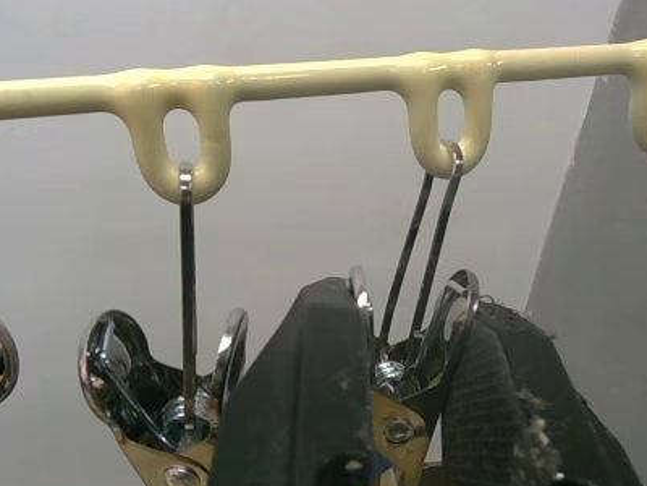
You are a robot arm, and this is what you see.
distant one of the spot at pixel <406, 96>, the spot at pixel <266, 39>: spot at pixel <266, 39>
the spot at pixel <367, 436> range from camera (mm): 66
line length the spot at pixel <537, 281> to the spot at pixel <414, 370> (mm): 817
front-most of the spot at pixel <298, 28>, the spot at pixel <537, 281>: spot at pixel <298, 28>
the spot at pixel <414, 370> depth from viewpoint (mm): 106
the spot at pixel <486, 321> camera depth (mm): 86
